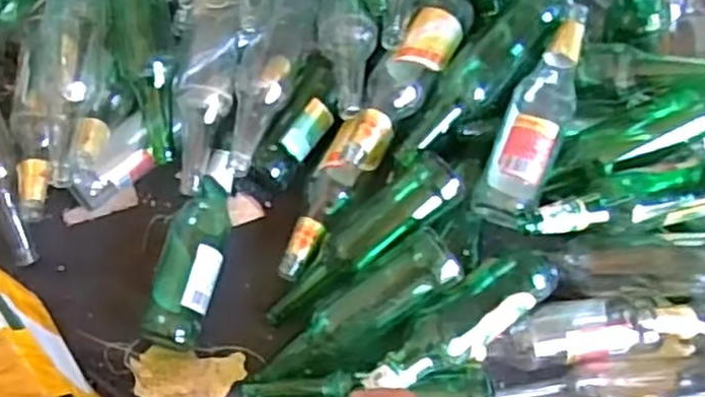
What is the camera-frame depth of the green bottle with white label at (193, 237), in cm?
86.8
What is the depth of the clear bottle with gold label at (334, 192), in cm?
87.1
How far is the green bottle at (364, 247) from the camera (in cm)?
85.0
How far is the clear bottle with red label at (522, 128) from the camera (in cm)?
85.0
